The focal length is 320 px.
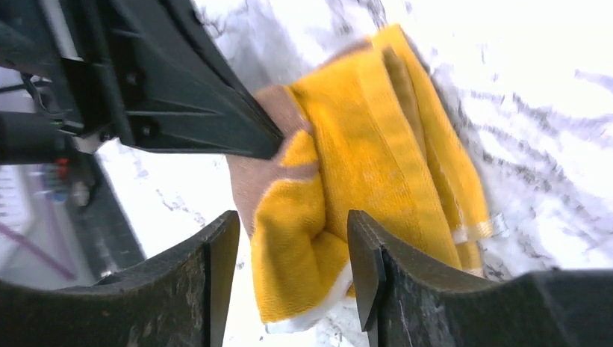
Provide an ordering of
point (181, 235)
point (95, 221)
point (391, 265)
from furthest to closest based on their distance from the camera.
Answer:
point (95, 221) > point (181, 235) > point (391, 265)

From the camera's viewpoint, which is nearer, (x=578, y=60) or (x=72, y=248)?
(x=578, y=60)

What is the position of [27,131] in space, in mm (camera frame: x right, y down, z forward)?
(-326, -48, 377)

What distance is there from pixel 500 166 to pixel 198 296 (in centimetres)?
13.7

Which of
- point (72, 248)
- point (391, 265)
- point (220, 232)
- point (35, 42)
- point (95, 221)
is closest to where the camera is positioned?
point (391, 265)

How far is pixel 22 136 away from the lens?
373mm

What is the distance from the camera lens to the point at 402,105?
0.15 metres

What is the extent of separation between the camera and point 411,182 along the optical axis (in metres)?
0.15

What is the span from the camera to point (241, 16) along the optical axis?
0.743ft

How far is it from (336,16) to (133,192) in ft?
0.85

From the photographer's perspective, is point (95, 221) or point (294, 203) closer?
point (294, 203)

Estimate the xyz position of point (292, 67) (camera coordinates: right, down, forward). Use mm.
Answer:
(-9, -67, 206)

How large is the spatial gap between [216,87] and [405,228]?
11.9 centimetres

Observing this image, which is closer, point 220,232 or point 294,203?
point 220,232

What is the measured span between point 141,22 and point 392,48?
118 mm

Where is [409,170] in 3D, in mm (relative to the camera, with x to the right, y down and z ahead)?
(48, -1, 149)

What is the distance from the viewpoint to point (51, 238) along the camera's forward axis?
0.46 meters

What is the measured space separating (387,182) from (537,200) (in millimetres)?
65

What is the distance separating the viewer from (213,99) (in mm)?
167

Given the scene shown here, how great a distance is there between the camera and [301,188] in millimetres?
174

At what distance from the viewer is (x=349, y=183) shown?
6.83 inches

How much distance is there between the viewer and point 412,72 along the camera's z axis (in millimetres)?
157

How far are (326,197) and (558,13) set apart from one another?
0.13 meters
